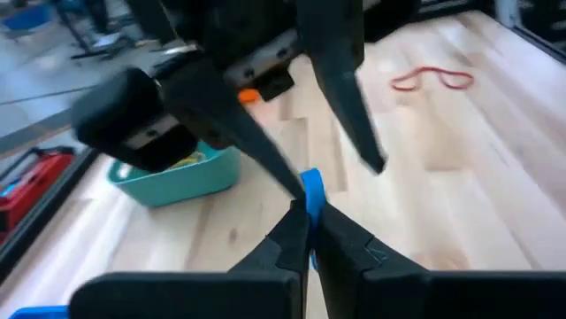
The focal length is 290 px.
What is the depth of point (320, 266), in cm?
9.0
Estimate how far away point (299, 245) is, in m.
0.070
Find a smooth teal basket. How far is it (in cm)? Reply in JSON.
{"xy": [195, 180], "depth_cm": 33.0}
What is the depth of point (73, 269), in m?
0.321
